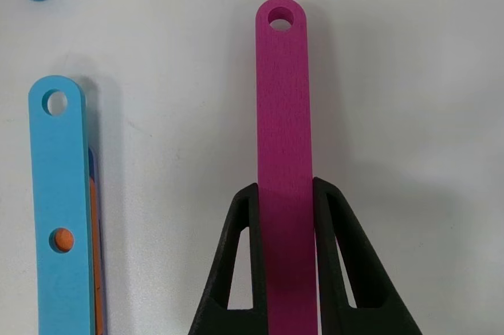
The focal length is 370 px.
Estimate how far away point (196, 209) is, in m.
0.143
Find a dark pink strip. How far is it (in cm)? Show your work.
Location: (286, 143)
Endpoints: (258, 187), (312, 186)
Apparent span = sqrt((312 - 258)^2 + (187 - 186)^2) = 54 px
Physical span ≈ 1.8 cm
Distance = focal length * physical span / apparent span = 370 * 1.8 / 54 = 12.3 cm
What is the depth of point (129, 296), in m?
0.146
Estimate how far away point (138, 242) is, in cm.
14.5
